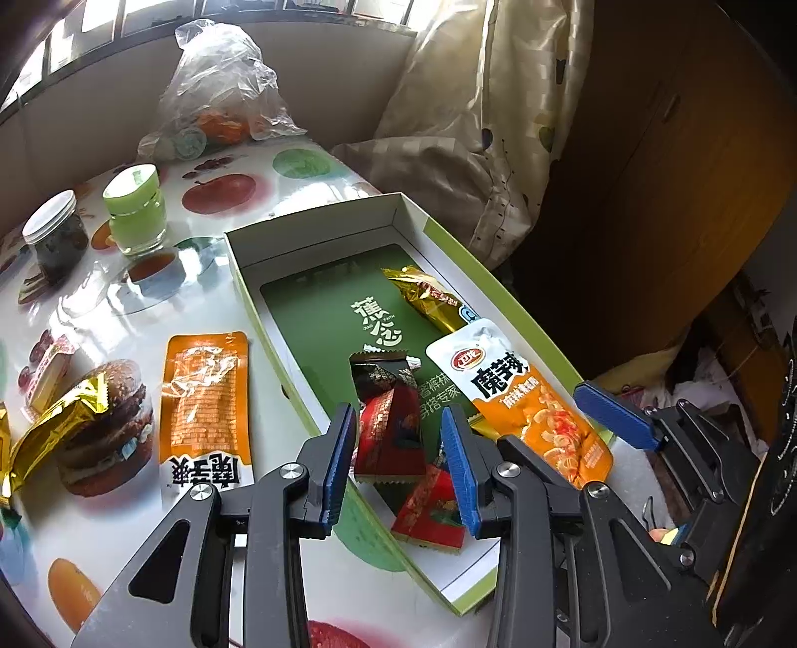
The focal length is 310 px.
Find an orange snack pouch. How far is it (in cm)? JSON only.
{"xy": [504, 386], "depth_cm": 15.3}
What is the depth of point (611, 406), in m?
0.129
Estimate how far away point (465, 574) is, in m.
0.120
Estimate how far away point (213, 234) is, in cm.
21.7
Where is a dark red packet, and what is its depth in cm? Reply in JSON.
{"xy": [388, 446], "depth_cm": 12.1}
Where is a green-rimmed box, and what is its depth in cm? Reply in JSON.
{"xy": [272, 250], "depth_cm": 20.0}
